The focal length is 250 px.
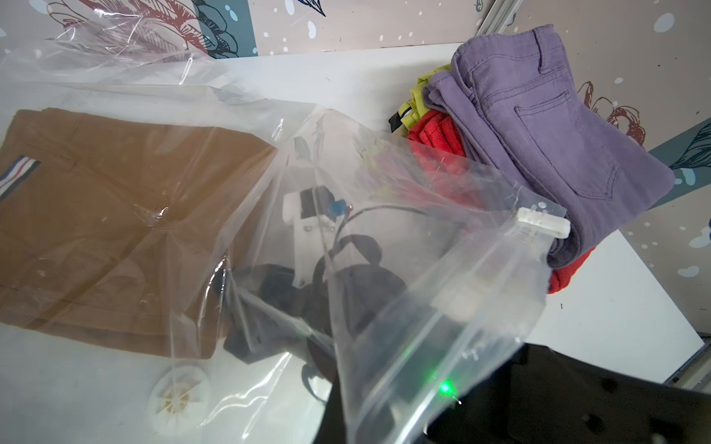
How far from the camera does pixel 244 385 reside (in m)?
0.266

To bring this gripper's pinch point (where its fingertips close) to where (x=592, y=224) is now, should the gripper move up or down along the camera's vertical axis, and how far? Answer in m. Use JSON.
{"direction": "up", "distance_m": 0.043}

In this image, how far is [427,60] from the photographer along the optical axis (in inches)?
22.34

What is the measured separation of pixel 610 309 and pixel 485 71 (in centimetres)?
40.4

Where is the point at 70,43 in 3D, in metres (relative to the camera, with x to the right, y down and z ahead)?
(-0.438, -0.251, 0.384)

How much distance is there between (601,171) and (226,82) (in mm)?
565

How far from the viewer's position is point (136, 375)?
25.2 cm

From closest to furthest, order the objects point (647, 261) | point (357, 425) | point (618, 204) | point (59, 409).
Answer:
point (357, 425) < point (59, 409) < point (618, 204) < point (647, 261)

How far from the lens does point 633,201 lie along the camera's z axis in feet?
0.984

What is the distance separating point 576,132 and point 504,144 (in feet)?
0.477

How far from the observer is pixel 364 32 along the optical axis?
550 mm

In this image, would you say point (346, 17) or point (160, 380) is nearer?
point (160, 380)

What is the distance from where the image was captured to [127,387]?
0.247 metres

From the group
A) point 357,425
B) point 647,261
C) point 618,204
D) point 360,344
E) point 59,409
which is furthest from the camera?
point 647,261

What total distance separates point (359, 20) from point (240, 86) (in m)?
0.290

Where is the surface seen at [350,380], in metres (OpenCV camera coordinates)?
(-0.001, 0.046, 0.075)

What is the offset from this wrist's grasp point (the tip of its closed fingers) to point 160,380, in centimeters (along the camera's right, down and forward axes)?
(-19.7, 10.6, 15.9)

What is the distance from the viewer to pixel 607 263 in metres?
0.428

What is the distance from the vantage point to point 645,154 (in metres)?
0.310

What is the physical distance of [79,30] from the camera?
0.376 metres

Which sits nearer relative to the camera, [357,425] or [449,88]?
[357,425]

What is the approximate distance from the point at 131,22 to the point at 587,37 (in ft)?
2.663

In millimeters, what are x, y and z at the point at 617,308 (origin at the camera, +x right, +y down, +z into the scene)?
(420, 137, 395)

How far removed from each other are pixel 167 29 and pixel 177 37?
1.5 cm

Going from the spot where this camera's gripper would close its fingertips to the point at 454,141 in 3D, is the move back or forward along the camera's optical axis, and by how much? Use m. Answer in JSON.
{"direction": "forward", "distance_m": 0.208}

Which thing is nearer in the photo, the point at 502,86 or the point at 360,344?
the point at 360,344

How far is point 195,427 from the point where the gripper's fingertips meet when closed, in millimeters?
261
